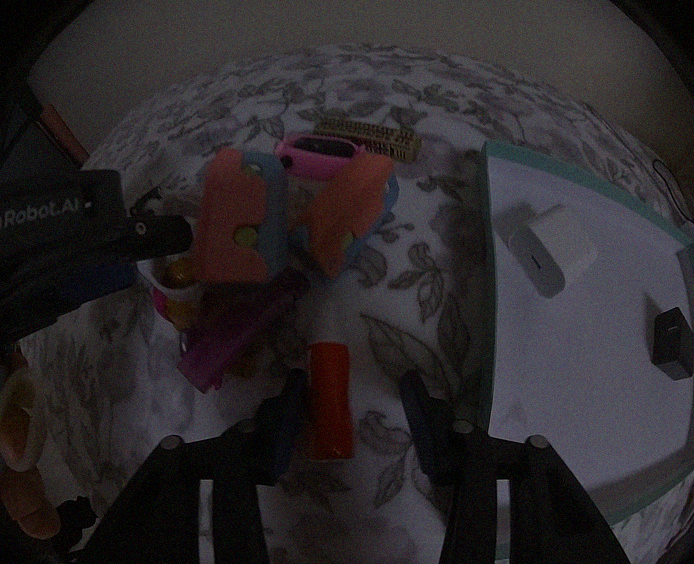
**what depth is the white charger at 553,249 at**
10.7 cm.

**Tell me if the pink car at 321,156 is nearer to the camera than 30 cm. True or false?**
True.

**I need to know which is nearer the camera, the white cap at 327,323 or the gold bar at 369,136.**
The white cap.

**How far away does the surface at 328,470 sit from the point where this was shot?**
11.7 cm.

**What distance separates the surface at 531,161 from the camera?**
13.4 cm.

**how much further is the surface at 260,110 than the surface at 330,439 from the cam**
11.6 cm.

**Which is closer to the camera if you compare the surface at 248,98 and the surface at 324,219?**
The surface at 324,219.

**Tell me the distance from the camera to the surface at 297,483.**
11.6 cm.

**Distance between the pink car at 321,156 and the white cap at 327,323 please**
9.1 cm.

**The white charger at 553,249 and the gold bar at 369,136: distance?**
14.2 cm.

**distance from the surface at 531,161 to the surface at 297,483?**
24.7 cm.

